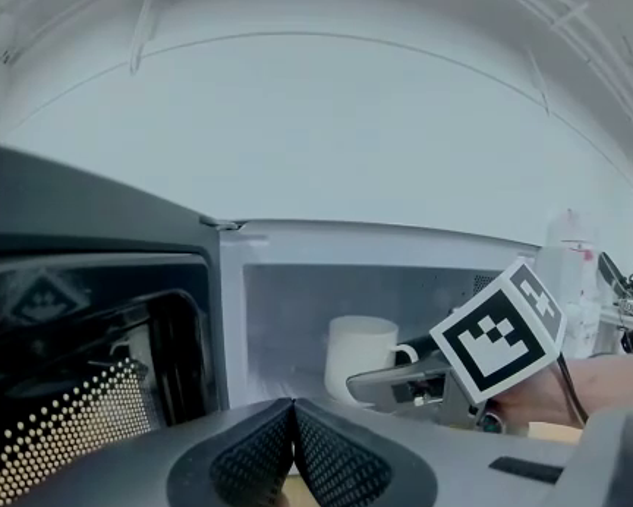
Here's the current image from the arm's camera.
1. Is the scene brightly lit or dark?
Brightly lit
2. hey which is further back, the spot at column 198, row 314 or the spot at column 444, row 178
Comparing the spot at column 198, row 314 with the spot at column 444, row 178, the object at greater depth is the spot at column 444, row 178.
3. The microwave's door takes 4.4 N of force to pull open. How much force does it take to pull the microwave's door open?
4.4 N
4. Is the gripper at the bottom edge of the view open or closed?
Closed
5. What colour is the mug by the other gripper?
White
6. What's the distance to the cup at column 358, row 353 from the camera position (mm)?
Along the camera's viewing axis, the cup at column 358, row 353 is 218 millimetres out.
